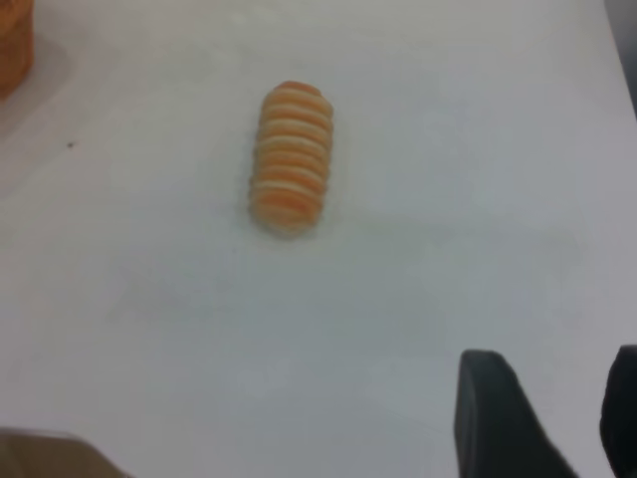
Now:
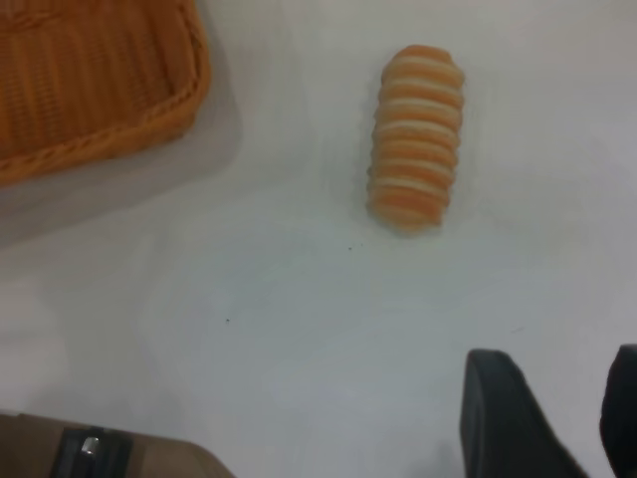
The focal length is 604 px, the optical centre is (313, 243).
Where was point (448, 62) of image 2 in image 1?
[320, 96]
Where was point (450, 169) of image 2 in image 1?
[323, 180]
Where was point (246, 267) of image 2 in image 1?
[131, 267]
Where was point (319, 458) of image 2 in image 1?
[198, 441]
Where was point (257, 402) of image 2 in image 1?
[136, 391]
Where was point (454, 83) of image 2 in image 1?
[325, 112]
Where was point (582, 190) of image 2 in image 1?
[434, 203]
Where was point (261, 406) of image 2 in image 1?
[140, 395]
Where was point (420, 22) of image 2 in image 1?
[297, 70]
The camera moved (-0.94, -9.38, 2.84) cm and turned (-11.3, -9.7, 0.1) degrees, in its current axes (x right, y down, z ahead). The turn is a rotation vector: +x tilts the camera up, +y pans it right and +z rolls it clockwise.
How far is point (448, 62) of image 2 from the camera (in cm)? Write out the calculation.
In image 1: (320, 96)
Lens distortion: small
With the camera's turn undone = (320, 96) rotated by (11.3, 9.7, -0.1) degrees = (428, -43)
Disparity in y = -43 − 62 = -105 px
Pixels from centre = -43 − 243 = -286 px
Depth = (focal length × move down − pixels from centre × move ahead) / disparity = (604 × (-9.38) − (-286) × 2.84) / (-105) = (-5665.52 − (-812.24)) / (-105) = -4853.28 / (-105) = 46.2 cm
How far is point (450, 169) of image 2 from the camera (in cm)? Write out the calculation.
In image 1: (323, 180)
Lens distortion: small
With the camera's turn undone = (323, 180) rotated by (11.3, 9.7, -0.1) degrees = (429, 53)
Disparity in y = 53 − 169 = -116 px
Pixels from centre = 53 − 243 = -190 px
Depth = (focal length × move down − pixels from centre × move ahead) / disparity = (604 × (-9.38) − (-190) × 2.84) / (-116) = (-5665.52 − (-539.6)) / (-116) = -5125.92 / (-116) = 44.2 cm
